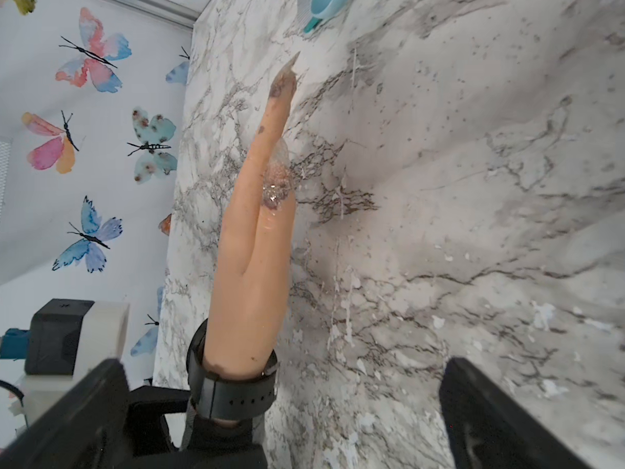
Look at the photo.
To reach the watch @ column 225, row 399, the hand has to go left.
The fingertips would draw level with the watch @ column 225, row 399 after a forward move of 5.5 centimetres.
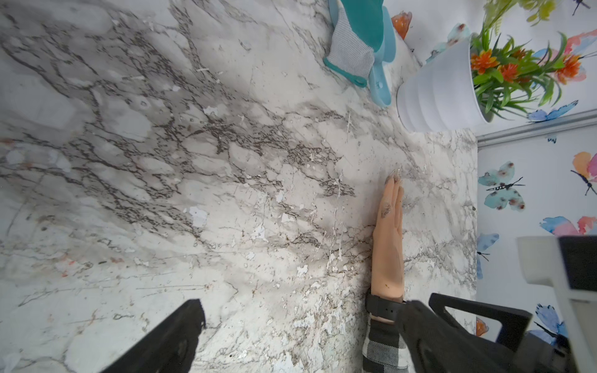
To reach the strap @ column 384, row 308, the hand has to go right.
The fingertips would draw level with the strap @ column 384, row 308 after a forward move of 10.9 centimetres.
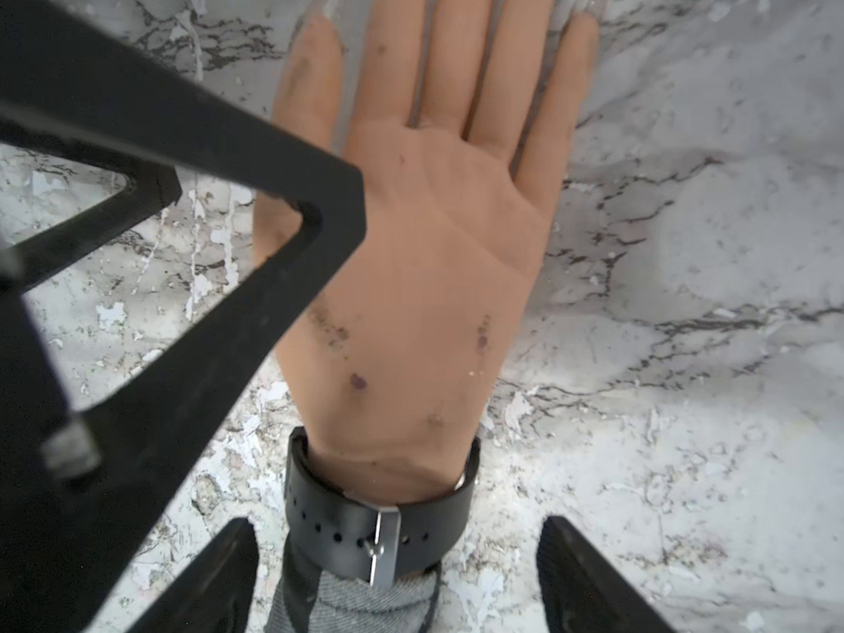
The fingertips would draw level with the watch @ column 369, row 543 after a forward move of 1.0 centimetres.
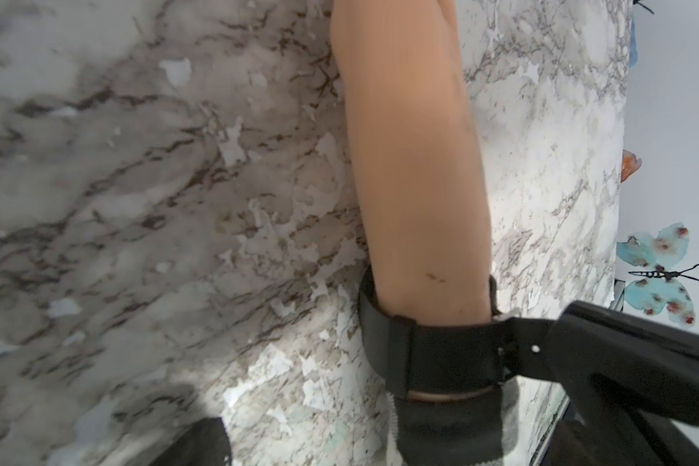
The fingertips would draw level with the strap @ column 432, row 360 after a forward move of 2.4 centimetres.
